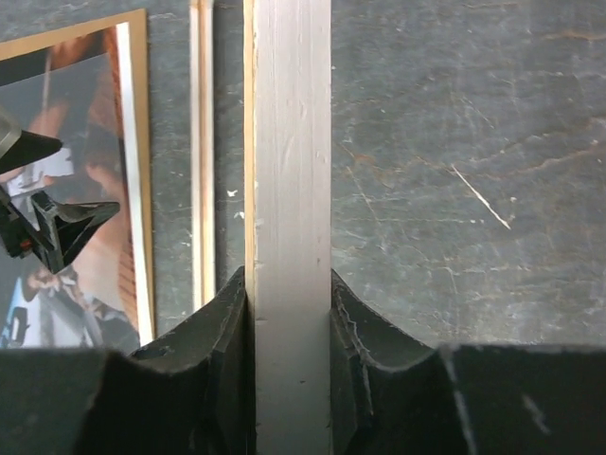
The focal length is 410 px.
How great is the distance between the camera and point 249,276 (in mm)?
107

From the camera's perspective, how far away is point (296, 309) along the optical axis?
0.104 meters

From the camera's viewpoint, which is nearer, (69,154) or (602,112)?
(602,112)

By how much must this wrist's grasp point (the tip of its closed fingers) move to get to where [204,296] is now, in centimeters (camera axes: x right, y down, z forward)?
(-9.9, 5.5, 28.2)

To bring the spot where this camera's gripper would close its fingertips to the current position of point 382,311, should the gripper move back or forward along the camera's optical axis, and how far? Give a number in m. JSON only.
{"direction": "forward", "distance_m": 0.221}

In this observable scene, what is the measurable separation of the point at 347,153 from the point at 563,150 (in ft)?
0.562

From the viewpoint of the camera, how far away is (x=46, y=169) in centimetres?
49.7

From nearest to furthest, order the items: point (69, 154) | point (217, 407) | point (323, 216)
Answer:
point (217, 407)
point (323, 216)
point (69, 154)

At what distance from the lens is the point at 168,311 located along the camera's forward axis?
447mm

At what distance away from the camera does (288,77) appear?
0.340ft

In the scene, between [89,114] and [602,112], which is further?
[89,114]

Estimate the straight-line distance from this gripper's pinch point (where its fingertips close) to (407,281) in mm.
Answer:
236

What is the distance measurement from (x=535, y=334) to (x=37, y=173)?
570 millimetres

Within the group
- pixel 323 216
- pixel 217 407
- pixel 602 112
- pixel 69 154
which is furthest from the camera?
pixel 69 154

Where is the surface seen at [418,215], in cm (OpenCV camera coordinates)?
(10.0, -1.0, 35.7)

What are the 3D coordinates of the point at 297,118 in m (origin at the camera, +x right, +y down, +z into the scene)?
(-0.001, -0.027, 0.104)

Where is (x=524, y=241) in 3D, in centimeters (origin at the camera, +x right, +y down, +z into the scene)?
(17.7, 1.1, 33.1)

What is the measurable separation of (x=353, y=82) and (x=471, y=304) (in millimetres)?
219

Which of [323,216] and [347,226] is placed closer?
[323,216]

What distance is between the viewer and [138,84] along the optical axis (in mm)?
446

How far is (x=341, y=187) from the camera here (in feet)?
1.243

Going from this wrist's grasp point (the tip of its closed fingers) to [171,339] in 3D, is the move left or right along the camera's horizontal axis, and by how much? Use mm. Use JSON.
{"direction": "left", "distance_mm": 21}

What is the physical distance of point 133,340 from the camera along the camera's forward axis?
465 mm

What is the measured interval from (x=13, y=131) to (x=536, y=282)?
1.291 feet

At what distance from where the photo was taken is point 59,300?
0.499m

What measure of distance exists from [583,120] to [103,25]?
48.8 cm

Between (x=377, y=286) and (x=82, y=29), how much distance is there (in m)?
0.443
